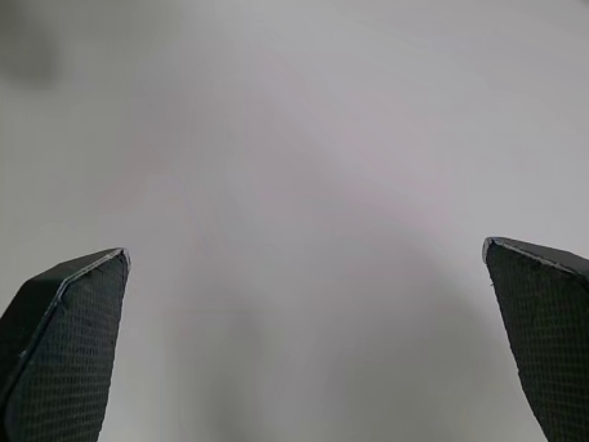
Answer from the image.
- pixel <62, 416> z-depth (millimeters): 66
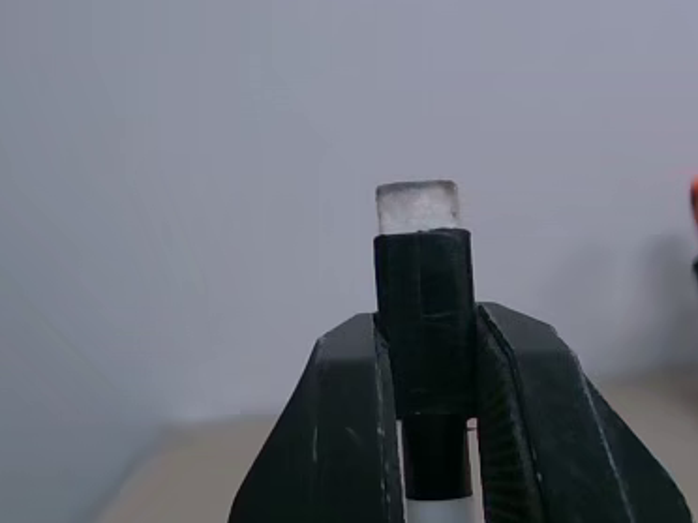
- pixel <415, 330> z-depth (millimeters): 97
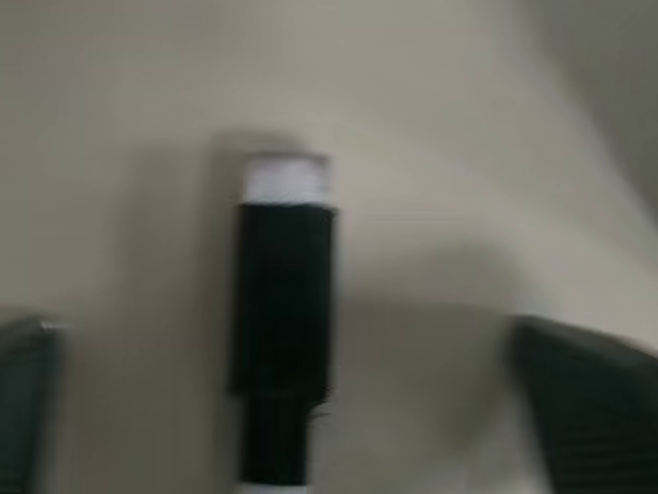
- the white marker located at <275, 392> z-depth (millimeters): 95
